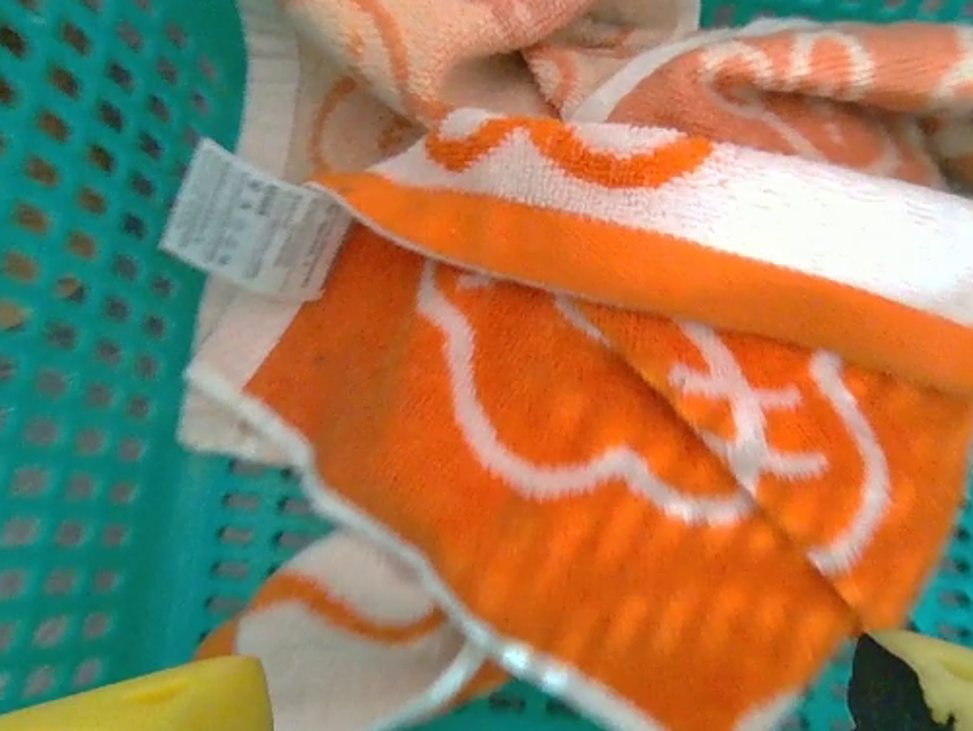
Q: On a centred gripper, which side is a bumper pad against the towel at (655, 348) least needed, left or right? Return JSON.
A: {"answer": "left"}
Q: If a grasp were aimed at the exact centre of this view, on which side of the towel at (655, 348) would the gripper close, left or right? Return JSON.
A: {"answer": "left"}
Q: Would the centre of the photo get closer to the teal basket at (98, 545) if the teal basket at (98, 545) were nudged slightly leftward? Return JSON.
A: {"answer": "no"}
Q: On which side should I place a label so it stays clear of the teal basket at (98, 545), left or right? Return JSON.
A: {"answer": "right"}
